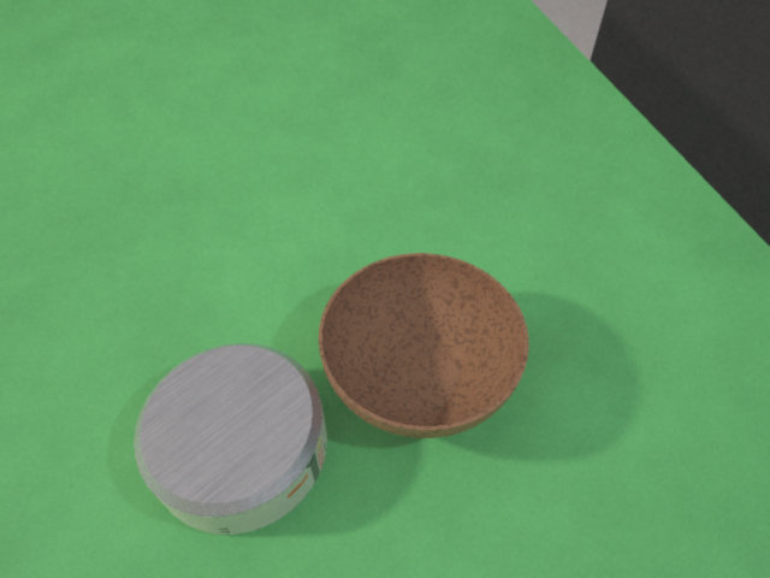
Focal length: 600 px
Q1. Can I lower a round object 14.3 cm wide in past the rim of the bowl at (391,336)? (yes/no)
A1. No

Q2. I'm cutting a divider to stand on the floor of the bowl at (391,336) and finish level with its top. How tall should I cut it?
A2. 4.0 cm

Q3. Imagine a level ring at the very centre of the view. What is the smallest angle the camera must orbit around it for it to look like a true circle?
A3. 37°

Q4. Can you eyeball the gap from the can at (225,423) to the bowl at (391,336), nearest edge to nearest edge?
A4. 0.7 cm

